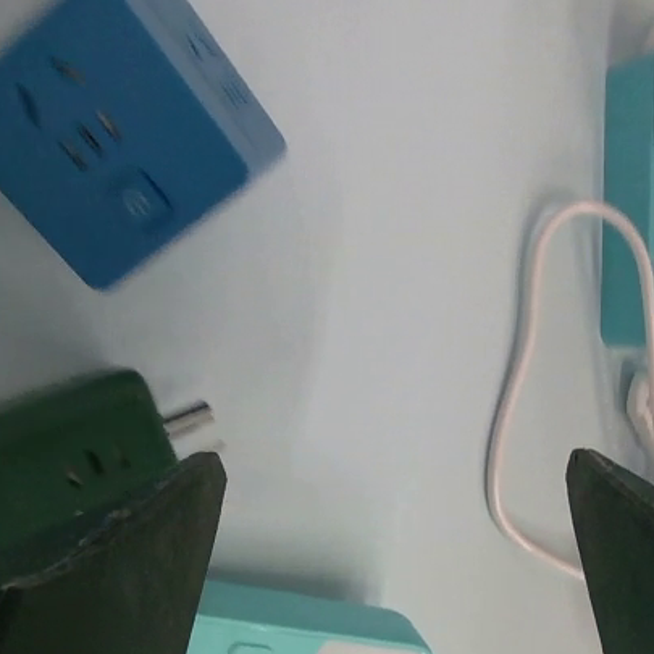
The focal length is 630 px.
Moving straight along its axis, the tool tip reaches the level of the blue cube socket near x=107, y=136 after three inches.
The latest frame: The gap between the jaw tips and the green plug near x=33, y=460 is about four inches.
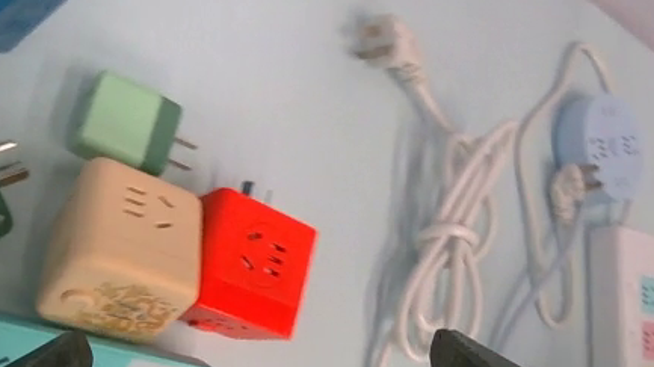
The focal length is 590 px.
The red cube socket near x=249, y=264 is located five inches from the end effector's fingertips.
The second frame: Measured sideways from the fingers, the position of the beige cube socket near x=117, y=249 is two inches left.
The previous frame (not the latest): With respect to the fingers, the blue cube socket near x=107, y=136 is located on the left.
